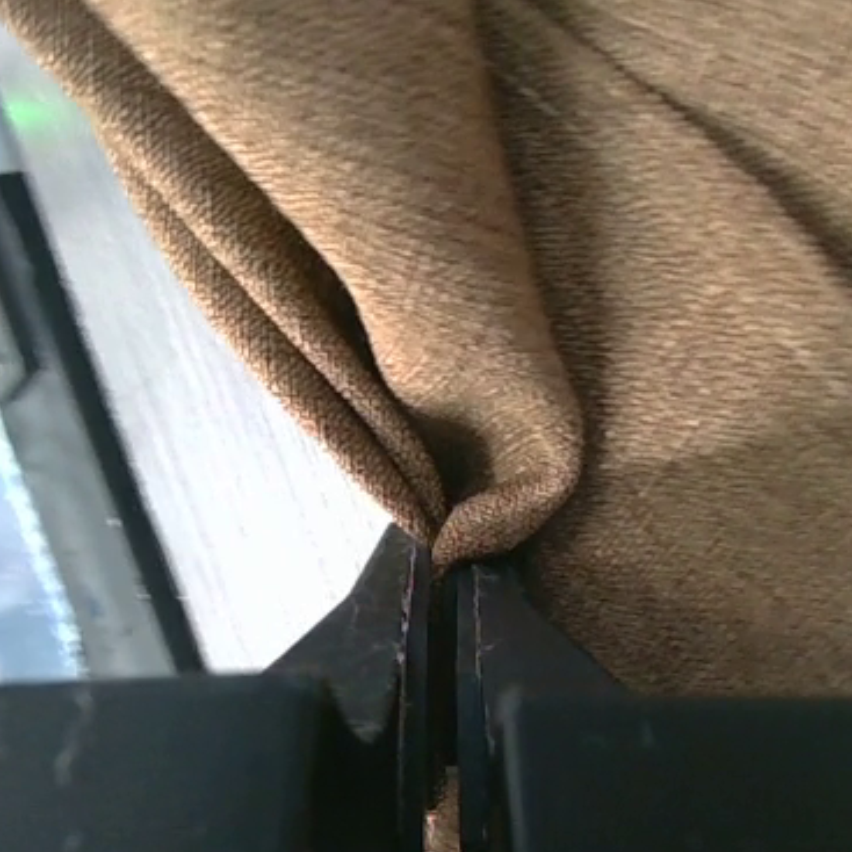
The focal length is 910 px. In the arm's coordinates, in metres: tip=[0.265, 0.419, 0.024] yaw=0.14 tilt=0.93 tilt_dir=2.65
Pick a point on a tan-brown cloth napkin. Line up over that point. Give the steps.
Tan-brown cloth napkin: at (711, 244)
Spot straight below the gripper: (491, 528)
Gap right in the picture ≈ 0.041 m
Gap up in the picture ≈ 0.054 m
Picture right, in the arm's axes = (cos(yaw), sin(yaw)) = (cos(0.14), sin(0.14)) = (0.990, 0.140)
Picture up, in the arm's axes = (-sin(yaw), cos(yaw)) = (-0.140, 0.990)
Move = gap right × picture right + gap up × picture up = 0.041 × (0.990, 0.140) + 0.054 × (-0.140, 0.990) = (0.033, 0.059) m
Goal = tip + move = (0.265, 0.419) + (0.033, 0.059) = (0.298, 0.478) m
Distance to move = √(0.033² + 0.059²) = 0.068 m
Already lined up (within 0.02 m)? 0.068 ≥ 0.02, so no
